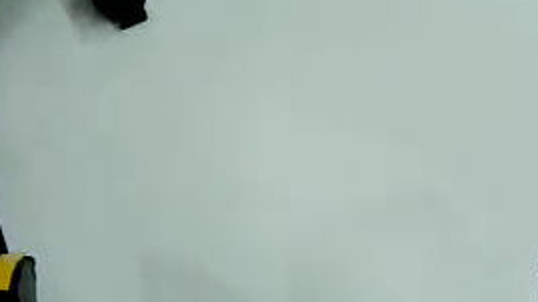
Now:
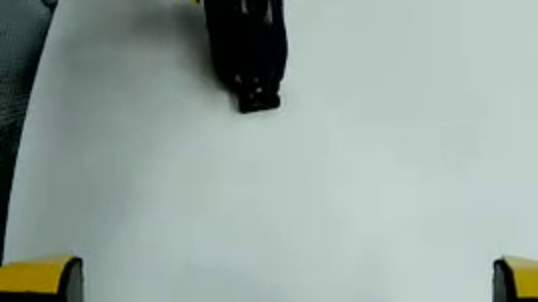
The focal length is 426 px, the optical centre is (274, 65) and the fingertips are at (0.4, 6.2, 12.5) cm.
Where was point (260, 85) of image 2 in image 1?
[132, 13]
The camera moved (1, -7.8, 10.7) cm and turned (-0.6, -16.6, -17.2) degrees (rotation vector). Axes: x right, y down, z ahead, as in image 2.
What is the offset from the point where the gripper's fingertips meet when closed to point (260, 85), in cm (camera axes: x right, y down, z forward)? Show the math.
Match in image 1: (132, 13)
Lens distortion: too large to triangulate
Depth by eye ≈ 23.9 cm
Right of the camera = (x - centre x) * depth / focal length = (260 - 274) * 23.9 / 426 = -0.8 cm
Down from the camera = (y - centre y) * depth / focal length = (85 - 65) * 23.9 / 426 = 1.1 cm
From the fingertips = (right, down, depth) - fingertips = (-0.8, 1.1, 23.9) - (0.4, 6.2, 12.5) = (-1.2, -5.1, 11.4) cm
Between the fingers? no
